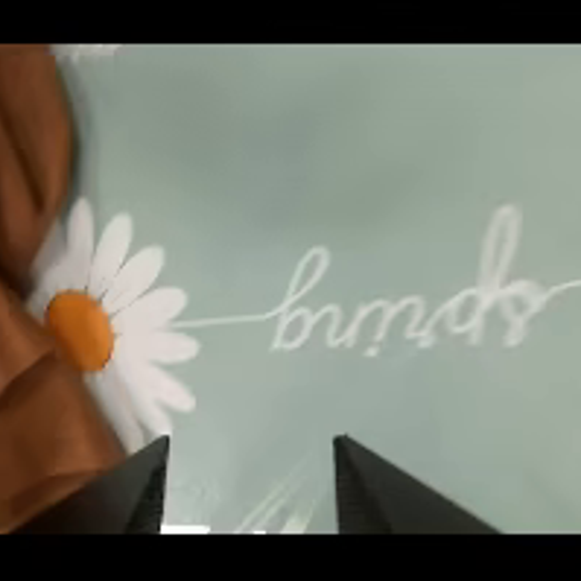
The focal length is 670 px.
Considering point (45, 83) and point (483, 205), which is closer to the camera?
point (483, 205)

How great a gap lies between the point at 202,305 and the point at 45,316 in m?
0.084

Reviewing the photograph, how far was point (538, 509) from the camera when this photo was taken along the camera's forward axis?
9.17 inches

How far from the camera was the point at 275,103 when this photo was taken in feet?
0.802

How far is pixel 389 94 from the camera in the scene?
8.99 inches

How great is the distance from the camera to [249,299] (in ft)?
0.859

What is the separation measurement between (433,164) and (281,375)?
0.097 m

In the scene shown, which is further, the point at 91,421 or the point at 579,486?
the point at 91,421

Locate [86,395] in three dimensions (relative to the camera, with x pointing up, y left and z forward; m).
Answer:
(-0.047, 0.092, 0.295)

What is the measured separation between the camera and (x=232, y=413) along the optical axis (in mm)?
275

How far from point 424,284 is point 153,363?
0.122 metres

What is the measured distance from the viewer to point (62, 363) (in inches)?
11.61

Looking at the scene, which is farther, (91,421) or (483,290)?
(91,421)

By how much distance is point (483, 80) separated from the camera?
217 millimetres

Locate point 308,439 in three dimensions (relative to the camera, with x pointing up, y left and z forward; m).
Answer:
(-0.059, -0.007, 0.263)

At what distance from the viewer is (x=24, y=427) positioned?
0.292 metres

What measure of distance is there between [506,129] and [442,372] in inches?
3.24

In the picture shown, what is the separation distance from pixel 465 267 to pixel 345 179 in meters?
0.051

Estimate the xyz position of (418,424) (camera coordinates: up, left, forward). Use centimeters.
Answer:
(-4.9, -4.6, 24.4)

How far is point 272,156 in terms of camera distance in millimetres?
248

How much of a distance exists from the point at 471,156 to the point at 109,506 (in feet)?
0.509
